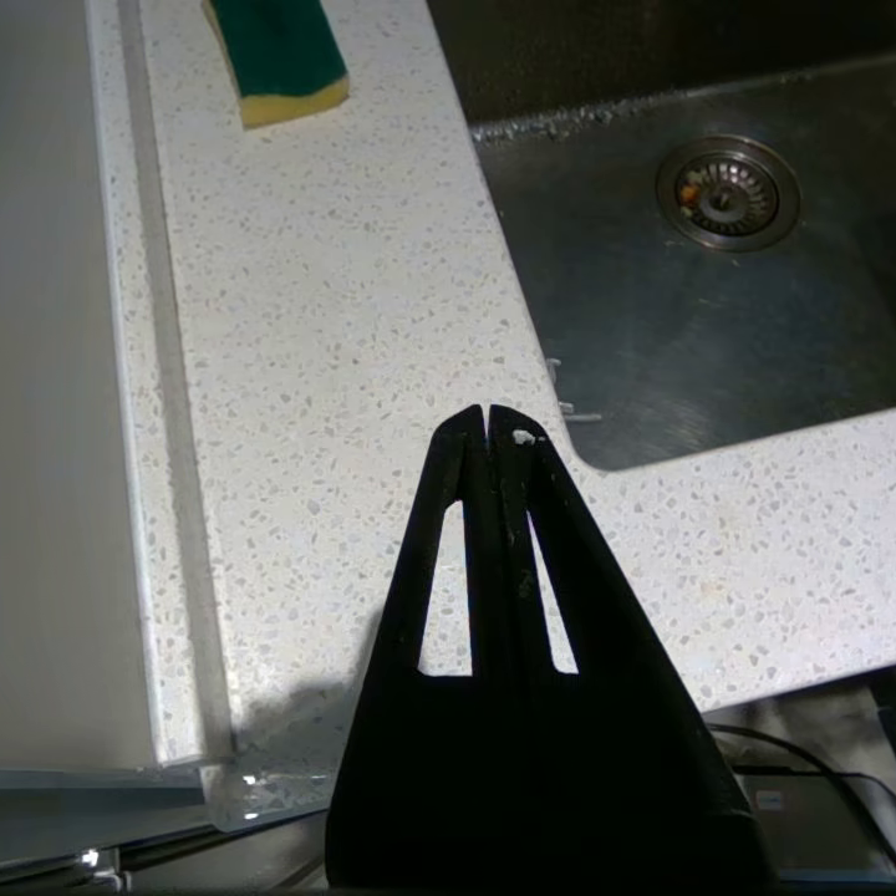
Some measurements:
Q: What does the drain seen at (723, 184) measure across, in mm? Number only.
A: 114
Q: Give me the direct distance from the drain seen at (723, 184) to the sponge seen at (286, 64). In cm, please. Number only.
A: 41.3
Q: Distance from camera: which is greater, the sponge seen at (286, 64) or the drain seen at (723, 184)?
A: drain
